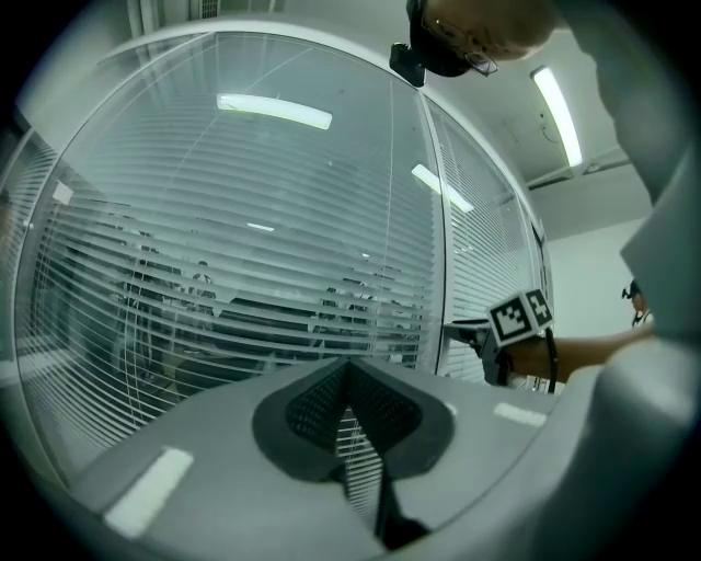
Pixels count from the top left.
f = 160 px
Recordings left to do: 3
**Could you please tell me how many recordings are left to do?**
3 recordings

**Where along the depth axis is point (283, 304), counting from the camera in millimetres?**
240 mm

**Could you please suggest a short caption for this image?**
Gripper view facing a glass partition

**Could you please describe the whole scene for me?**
A fisheye view from a gripper shows its dark jaws at the bottom, in front of a glass partition with horizontal blinds. A person wearing glasses and dark headgear leans in at the top, and on the right an arm is near a device carrying black-and-white square markers. Bright ceiling lights are visible and also reflect in the glass.

**Distance of the blinds at pixel (274, 286) from the lens in millimetres?**
238 mm

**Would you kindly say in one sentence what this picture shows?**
It shows a wide-angle gripper view of an indoor space with a glass partition, blinds, and a person leaning in from above.

